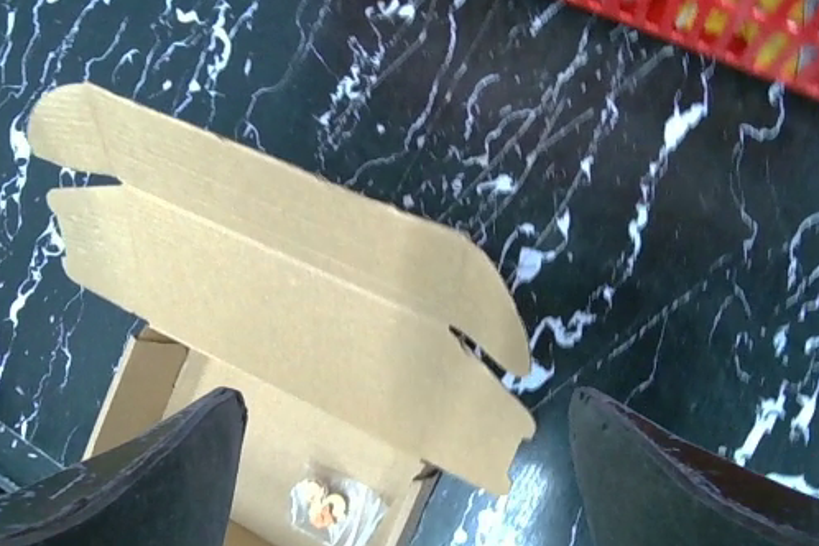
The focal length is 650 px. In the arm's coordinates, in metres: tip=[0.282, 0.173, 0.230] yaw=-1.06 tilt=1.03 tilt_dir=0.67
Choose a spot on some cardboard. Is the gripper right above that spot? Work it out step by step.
Cardboard: pixel (286, 290)
Going straight down, the gripper lands at: (486, 408)
Error right in the image ≈ -0.086 m
Error up in the image ≈ 0.053 m
Image right, in the arm's axes = (cos(yaw), sin(yaw)) = (cos(-1.06), sin(-1.06)) = (0.489, -0.872)
Image up, in the arm's axes = (-sin(yaw), cos(yaw)) = (0.872, 0.489)
Move = error right × image right + error up × image up = -0.086 × (0.489, -0.872) + 0.053 × (0.872, 0.489) = (0.004, 0.101) m
Goal = tip + move = (0.282, 0.173) + (0.004, 0.101) = (0.286, 0.274) m
Length of the move = √(0.004² + 0.101²) = 0.101 m
Lined up (within 0.02 m)? 0.101 ≥ 0.02, so no
